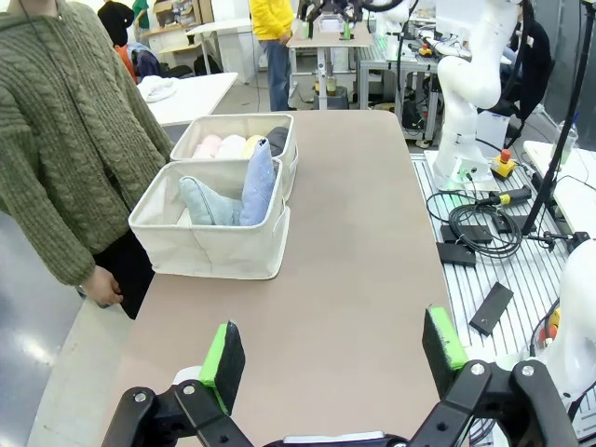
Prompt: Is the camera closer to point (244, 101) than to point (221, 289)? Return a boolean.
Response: False

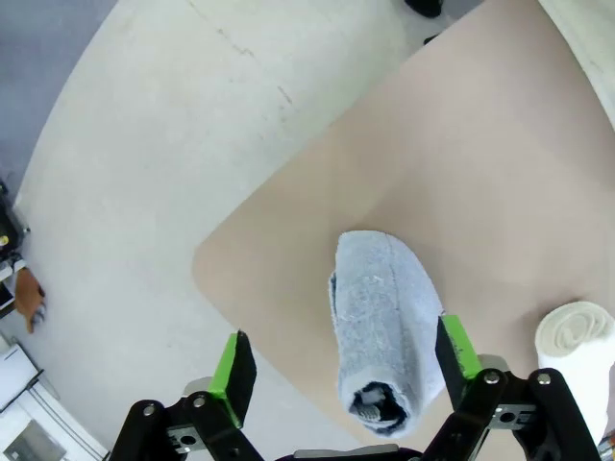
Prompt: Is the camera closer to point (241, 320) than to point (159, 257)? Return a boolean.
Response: True

